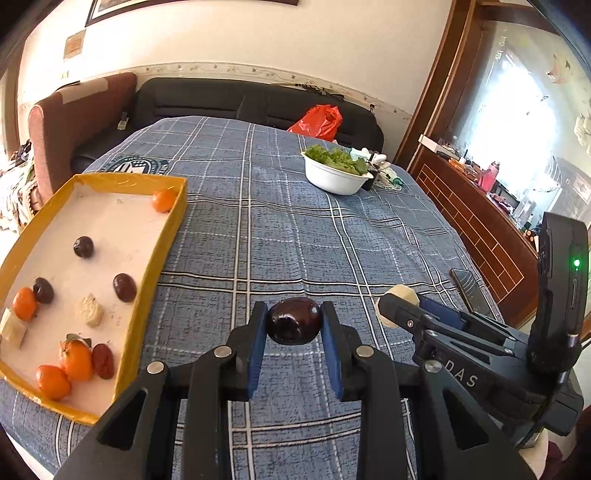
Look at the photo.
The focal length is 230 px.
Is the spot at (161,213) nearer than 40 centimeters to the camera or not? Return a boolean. True
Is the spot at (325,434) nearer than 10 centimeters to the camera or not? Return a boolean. False
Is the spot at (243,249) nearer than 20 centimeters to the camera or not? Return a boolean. False
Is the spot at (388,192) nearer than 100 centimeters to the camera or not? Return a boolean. True
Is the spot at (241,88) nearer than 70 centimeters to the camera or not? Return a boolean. False
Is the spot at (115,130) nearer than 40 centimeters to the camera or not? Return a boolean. False
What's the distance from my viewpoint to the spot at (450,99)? 100.9 centimeters
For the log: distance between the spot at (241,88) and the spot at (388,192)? 131.0 centimeters
